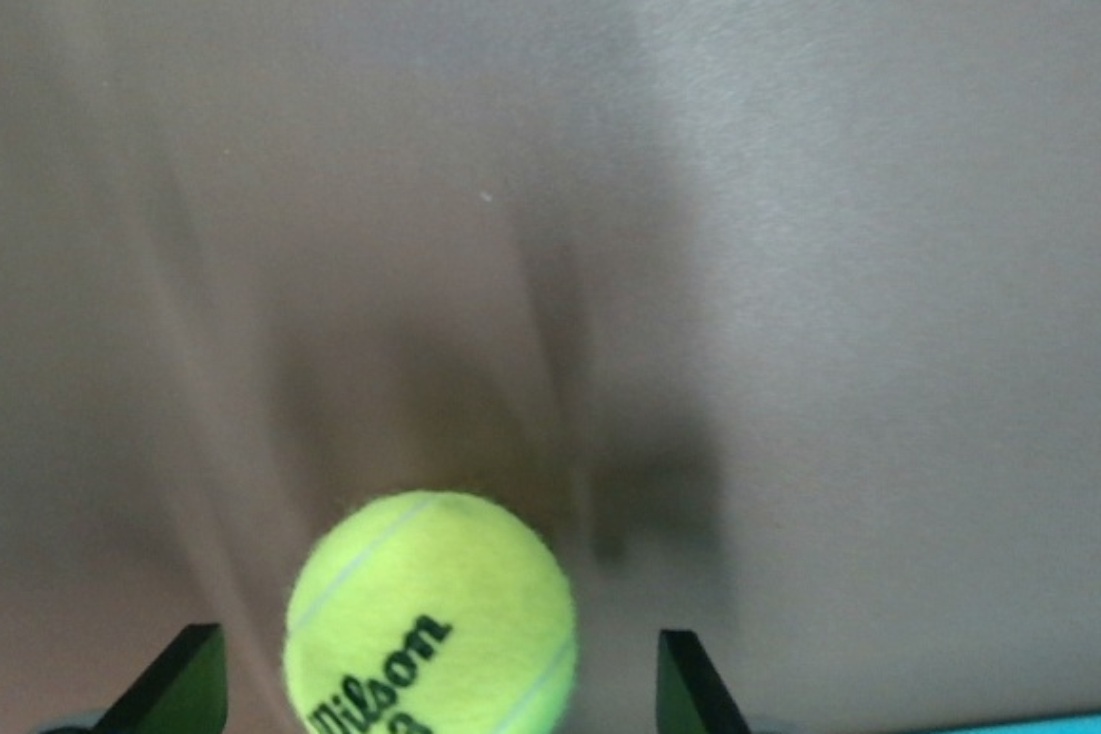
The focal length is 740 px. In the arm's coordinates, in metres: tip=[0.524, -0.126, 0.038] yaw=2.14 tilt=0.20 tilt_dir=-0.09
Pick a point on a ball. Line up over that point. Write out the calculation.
Ball: at (432, 639)
Going straight down, the gripper lands at: (448, 647)
Gap right in the picture ~ 0.001 m
Gap up in the picture ~ 0.017 m
Picture right, in the arm's axes = (cos(yaw), sin(yaw)) = (cos(2.14), sin(2.14)) = (-0.539, 0.842)
Picture up, in the arm's axes = (-sin(yaw), cos(yaw)) = (-0.842, -0.539)
Move = gap right * picture right + gap up * picture up = 0.001 * (-0.539, 0.842) + 0.017 * (-0.842, -0.539) = (-0.015, -0.008) m
New position = tip + move = (0.524, -0.126) + (-0.015, -0.008) = (0.509, -0.134) m
Length of the move = sqrt((-0.015)**2 + (-0.008)**2) = 0.017 m
Lined up already (within 0.02 m)? 0.017 < 0.02, so yes
